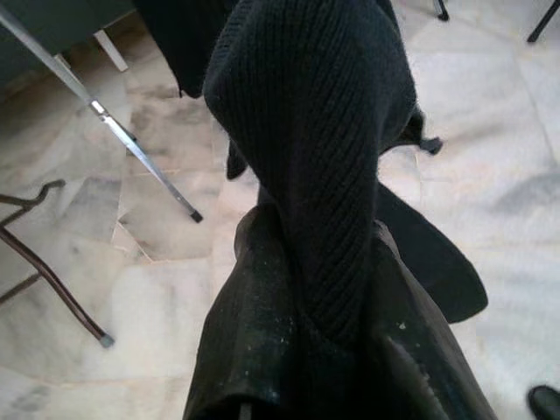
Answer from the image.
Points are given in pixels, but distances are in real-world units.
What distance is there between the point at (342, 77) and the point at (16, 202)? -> Measured in 3D, the distance from the point at (342, 77) to the point at (16, 202) is 102.0 cm.
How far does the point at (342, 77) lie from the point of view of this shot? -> The distance from the camera to the point at (342, 77) comes out to 5.7 cm.
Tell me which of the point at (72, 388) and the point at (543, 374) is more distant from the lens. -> Ranking the point at (72, 388) and the point at (543, 374) by depth, the farther comes out as the point at (72, 388).
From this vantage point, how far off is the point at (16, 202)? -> Along the camera's viewing axis, the point at (16, 202) is 84.7 cm out.
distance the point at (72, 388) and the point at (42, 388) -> distance from the point at (72, 388) to the point at (42, 388) is roughly 8.0 cm
